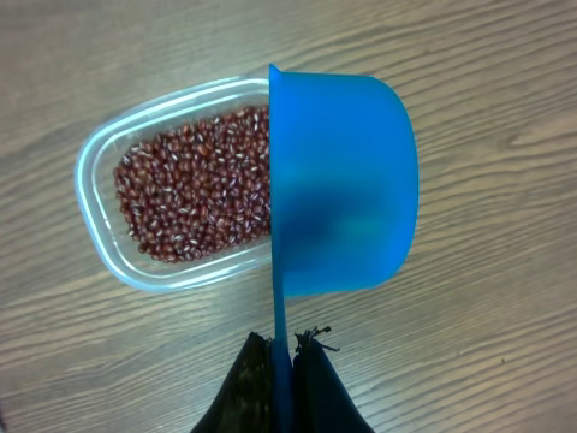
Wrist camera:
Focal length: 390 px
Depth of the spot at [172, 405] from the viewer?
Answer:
331 millimetres
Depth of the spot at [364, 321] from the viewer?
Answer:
337 millimetres
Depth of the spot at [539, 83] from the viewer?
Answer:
330 millimetres
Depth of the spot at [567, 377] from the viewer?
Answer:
355 millimetres
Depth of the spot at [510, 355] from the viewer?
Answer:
349 millimetres
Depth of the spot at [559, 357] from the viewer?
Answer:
352 millimetres
